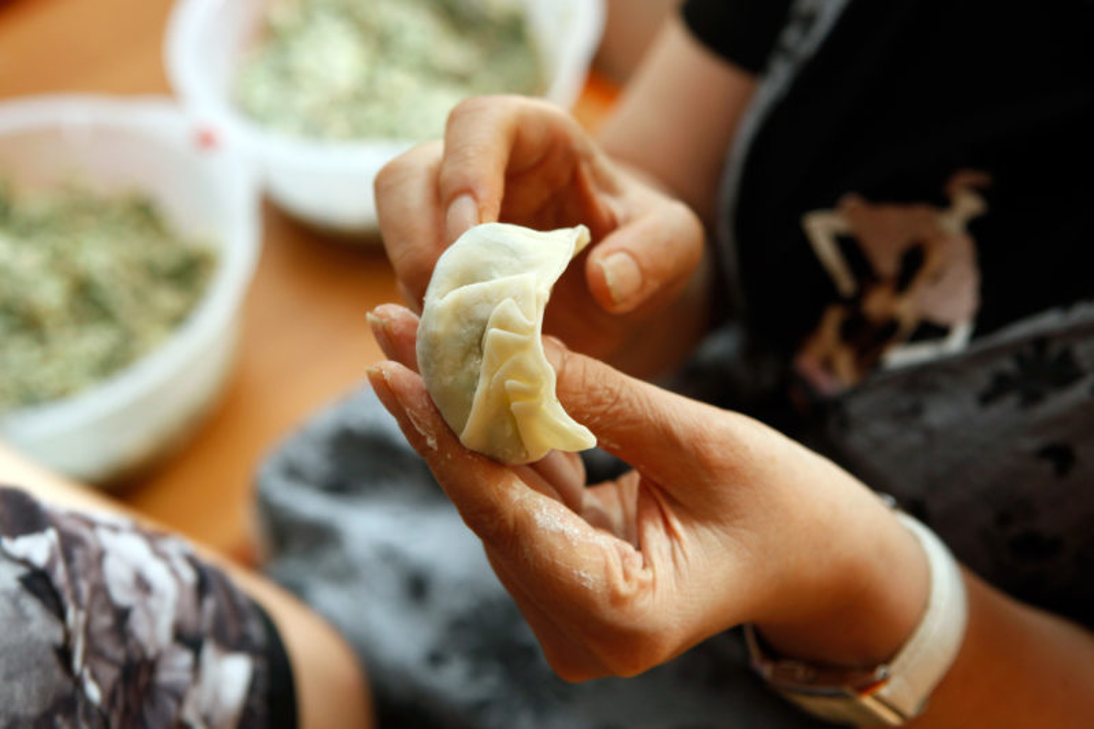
Q: How far off is the dumpling at (499, 341) from whoever took this picture?
A) 210.3 centimetres B) 110.3 centimetres C) 30.3 centimetres D) 57.9 centimetres
A: C
Q: How far from the dumpling at (499, 341) is the wristwatch at (889, 679)?
A) 30.7 centimetres B) 16.7 centimetres
A: B
Q: Looking at this photo, is the point at (758, 285) farther from the camera than the wristwatch?
A) No B) Yes
A: B
Q: Which is nearer to the camera, would you say: the point at (1008, 341) or the point at (547, 264)?
A) the point at (547, 264) B) the point at (1008, 341)
A: A
Q: What's the distance from my viewpoint to the point at (85, 586)?
A) 64.5 centimetres B) 35.9 centimetres
A: B
